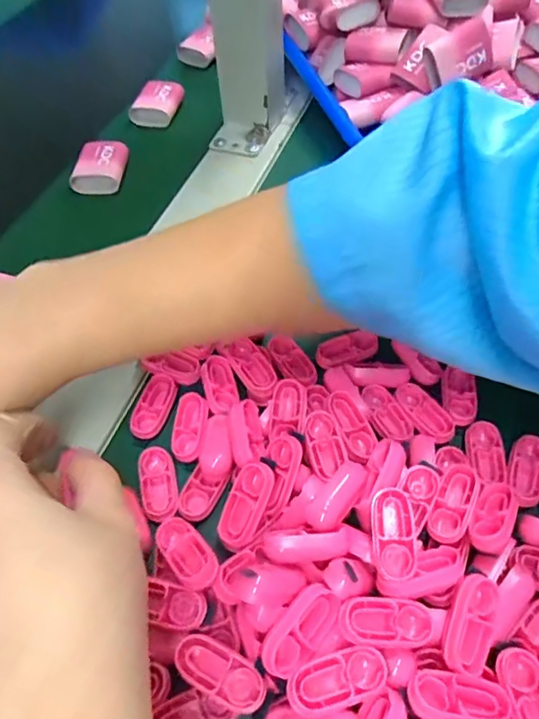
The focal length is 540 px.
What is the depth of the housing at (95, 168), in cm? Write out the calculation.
Edges: (73, 167), (126, 167)
True size ~ 3.8 cm
Size in the image = 126 - 73 = 53 px
Distance = focal length * true size / size in the image = 540 * 3.8 / 53 = 38.7 cm
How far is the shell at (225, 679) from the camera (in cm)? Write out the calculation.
Edges: (177, 646), (263, 701)
True size ~ 3.6 cm
Size in the image = sqrt((263 - 177)**2 + (701 - 646)**2) = 102 px
Distance = focal length * true size / size in the image = 540 * 3.6 / 102 = 19.1 cm
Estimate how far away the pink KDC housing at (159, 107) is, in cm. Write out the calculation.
Edges: (131, 105), (181, 105)
True size ~ 4.1 cm
Size in the image = 181 - 131 = 50 px
Distance = focal length * true size / size in the image = 540 * 4.1 / 50 = 44.3 cm
